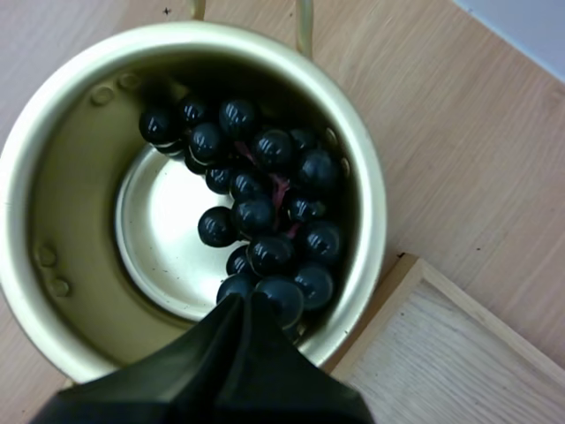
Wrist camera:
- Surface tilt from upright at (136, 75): 15°
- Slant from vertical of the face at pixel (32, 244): 13°
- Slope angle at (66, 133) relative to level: 80°
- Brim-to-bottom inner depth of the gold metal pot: 7.4 cm
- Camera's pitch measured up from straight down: 3°
